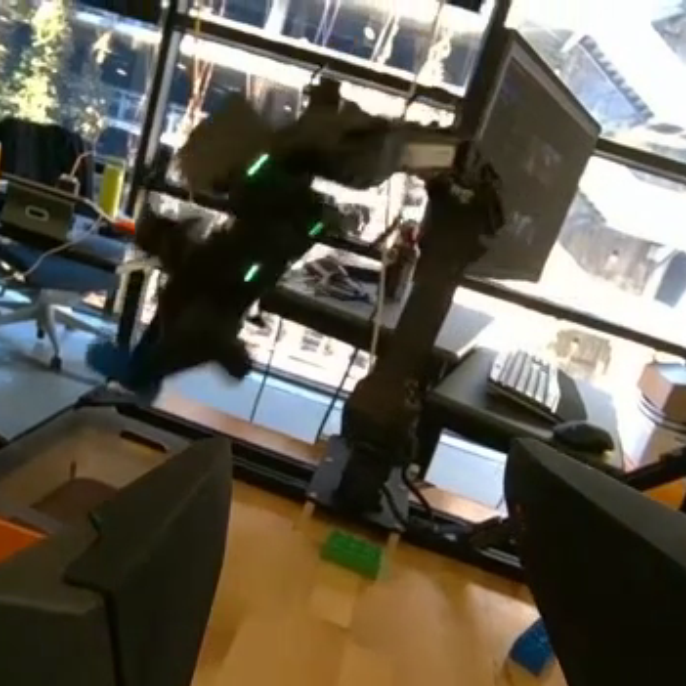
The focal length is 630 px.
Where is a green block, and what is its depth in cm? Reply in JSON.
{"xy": [348, 550], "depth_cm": 69.7}
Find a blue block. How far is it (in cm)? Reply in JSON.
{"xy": [530, 653], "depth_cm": 62.7}
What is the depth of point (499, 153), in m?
1.079
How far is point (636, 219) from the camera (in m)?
3.426
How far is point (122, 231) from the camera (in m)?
2.148
